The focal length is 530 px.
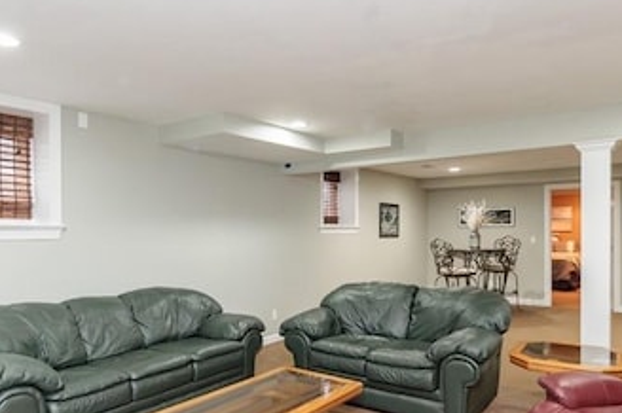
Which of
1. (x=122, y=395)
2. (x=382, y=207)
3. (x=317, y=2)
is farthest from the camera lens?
(x=382, y=207)

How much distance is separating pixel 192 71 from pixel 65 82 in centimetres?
90

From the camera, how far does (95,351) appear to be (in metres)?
3.62

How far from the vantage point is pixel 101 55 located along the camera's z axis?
2.97 meters

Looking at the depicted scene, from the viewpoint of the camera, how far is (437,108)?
14.5 ft

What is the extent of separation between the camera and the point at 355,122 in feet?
16.0

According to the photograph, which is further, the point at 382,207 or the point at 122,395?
the point at 382,207

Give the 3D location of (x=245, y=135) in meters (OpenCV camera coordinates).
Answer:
(-0.58, -0.60, 4.60)

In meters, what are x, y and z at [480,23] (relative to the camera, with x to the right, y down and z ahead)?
(0.81, -0.87, 2.67)

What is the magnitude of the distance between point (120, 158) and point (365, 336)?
2.58 m

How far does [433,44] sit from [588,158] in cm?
224

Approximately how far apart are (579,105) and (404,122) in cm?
138

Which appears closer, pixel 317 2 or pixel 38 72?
pixel 317 2

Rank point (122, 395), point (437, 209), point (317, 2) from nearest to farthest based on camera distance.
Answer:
point (317, 2)
point (122, 395)
point (437, 209)

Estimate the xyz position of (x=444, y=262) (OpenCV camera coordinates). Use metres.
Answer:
(2.13, 0.92, 8.58)

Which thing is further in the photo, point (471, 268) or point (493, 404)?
point (471, 268)

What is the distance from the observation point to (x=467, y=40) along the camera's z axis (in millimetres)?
2896

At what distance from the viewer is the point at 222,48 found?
290cm

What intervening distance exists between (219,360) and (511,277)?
6.67 meters

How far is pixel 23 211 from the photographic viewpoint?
3967 millimetres

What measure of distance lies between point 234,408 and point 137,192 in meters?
2.43

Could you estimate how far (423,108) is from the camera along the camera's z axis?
173 inches

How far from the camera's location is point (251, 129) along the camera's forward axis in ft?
15.3
